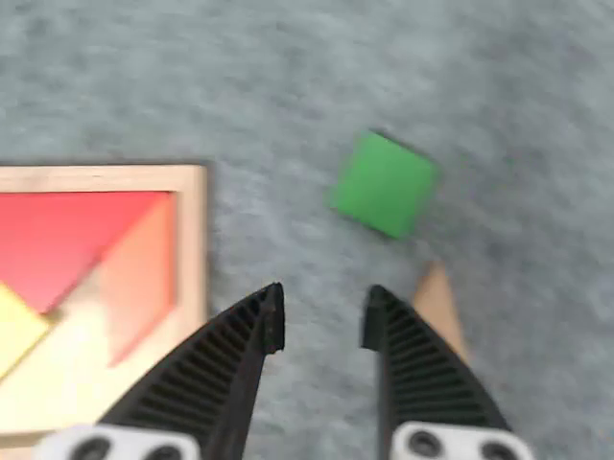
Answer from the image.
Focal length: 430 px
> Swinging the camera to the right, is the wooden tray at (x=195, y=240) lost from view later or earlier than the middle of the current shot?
earlier
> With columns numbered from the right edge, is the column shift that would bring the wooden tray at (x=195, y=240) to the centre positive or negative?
negative
